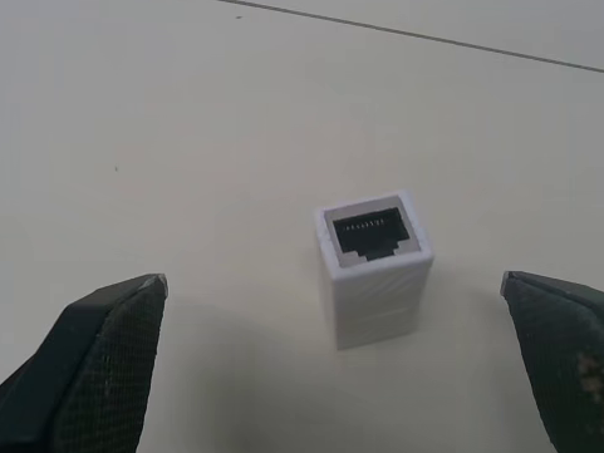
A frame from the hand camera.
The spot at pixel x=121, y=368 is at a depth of 3 inches.
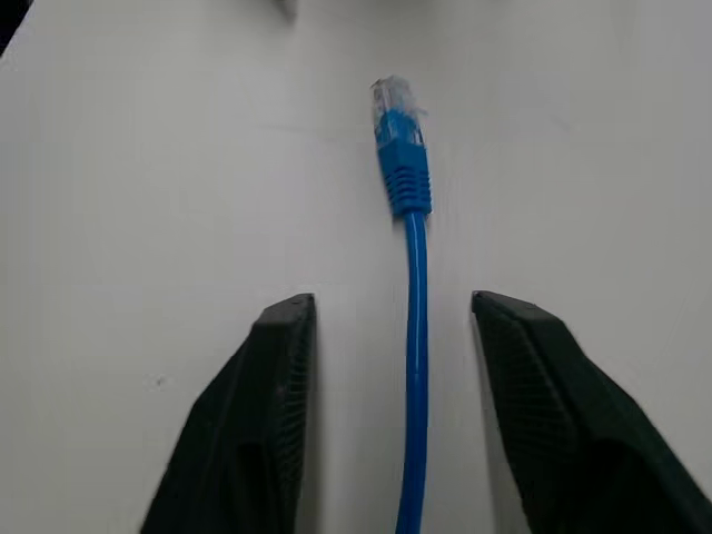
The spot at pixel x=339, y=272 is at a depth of 4 inches.
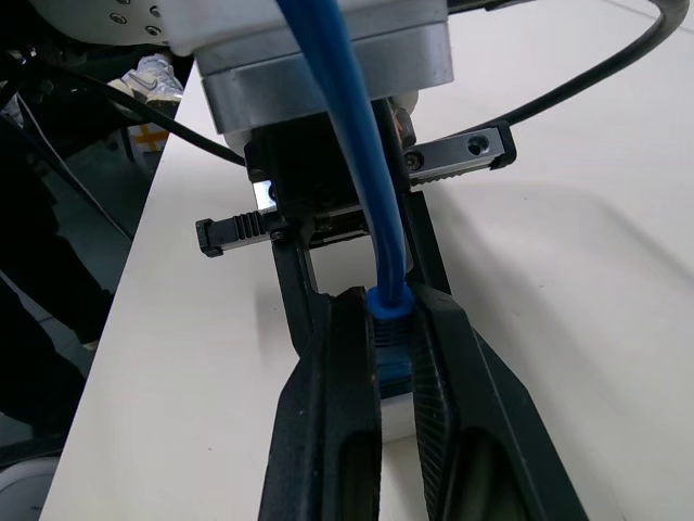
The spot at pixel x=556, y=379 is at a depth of 6 inches.
